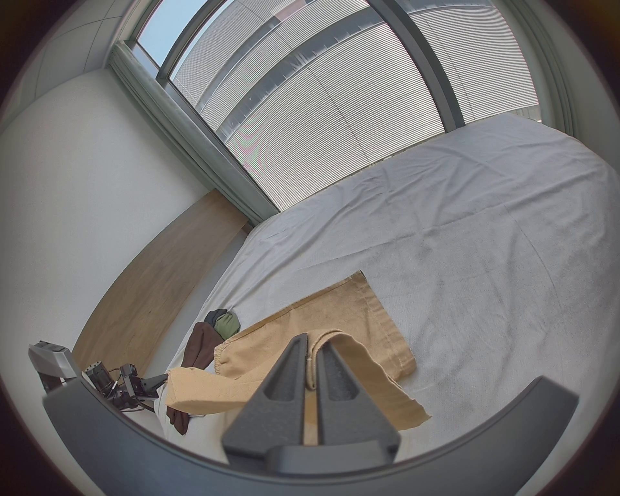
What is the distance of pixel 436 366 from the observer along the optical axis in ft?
0.540

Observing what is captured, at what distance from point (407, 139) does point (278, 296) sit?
1.089 metres

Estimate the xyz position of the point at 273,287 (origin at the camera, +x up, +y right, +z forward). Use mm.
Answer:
(-135, -125, 560)

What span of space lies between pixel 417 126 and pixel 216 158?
51.90 inches

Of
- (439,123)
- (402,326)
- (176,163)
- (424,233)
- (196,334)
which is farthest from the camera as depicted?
(176,163)

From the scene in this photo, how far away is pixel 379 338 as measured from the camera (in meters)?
0.241

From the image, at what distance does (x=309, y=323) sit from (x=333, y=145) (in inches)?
39.71

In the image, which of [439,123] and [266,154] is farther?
[266,154]

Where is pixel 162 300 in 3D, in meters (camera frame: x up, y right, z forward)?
(-0.287, -0.814, 0.718)

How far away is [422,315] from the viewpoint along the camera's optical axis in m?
0.231

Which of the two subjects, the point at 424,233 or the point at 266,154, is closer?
the point at 424,233

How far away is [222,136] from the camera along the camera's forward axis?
1.042m

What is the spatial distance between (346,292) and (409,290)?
0.438 feet

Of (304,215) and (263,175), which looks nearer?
(304,215)

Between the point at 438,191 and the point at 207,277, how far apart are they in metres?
1.245

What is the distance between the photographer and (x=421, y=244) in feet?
1.060

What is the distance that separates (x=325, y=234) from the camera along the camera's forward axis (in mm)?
597

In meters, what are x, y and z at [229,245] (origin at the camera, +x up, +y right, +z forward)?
(0.018, -0.605, 1.191)

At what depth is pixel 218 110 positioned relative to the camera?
2.975 feet

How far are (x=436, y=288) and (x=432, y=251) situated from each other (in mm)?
89

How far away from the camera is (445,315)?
205mm

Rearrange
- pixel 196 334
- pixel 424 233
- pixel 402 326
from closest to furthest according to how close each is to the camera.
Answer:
pixel 402 326 < pixel 424 233 < pixel 196 334

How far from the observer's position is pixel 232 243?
1.215 meters
